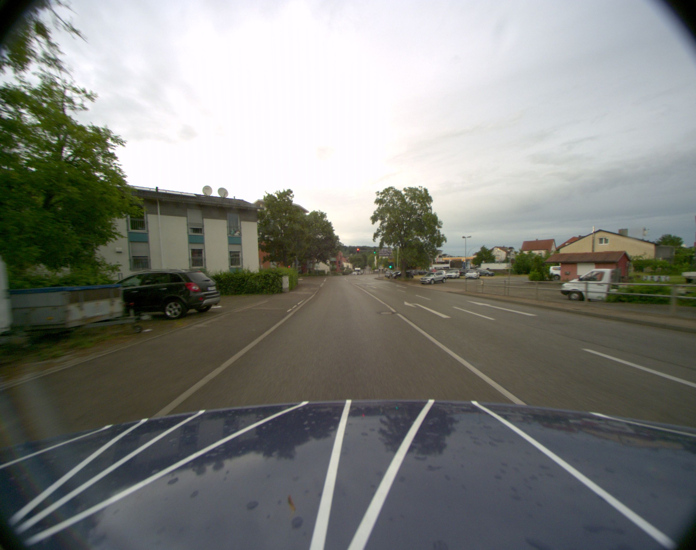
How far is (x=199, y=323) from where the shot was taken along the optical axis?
26.0ft

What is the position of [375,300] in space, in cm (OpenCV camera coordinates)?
(158, 136, 1472)

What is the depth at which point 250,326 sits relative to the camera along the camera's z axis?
7.67 meters

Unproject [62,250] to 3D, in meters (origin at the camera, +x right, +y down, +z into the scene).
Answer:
(-12.02, -1.13, 10.24)

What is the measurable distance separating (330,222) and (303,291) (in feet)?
129

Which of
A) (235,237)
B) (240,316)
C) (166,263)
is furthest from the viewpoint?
(235,237)

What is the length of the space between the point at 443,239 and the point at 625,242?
1342 inches

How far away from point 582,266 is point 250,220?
33.4 m

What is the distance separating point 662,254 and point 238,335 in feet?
207

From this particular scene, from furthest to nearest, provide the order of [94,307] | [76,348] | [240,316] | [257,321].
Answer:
1. [240,316]
2. [257,321]
3. [94,307]
4. [76,348]

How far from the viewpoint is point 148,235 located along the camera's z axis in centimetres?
1858

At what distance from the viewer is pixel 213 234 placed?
69.5ft

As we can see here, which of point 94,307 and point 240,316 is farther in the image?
point 240,316

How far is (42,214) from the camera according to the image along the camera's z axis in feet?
32.5

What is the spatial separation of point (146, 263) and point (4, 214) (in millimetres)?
10247

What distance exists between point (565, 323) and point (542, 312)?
230 cm

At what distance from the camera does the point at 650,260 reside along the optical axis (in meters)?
38.0

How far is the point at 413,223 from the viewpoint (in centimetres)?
3916

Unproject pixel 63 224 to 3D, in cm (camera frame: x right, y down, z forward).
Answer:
(-1160, -217, 992)

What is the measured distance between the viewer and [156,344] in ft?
18.8

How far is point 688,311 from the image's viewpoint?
1010 centimetres

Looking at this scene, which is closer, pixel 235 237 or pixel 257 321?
pixel 257 321

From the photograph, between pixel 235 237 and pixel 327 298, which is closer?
pixel 327 298
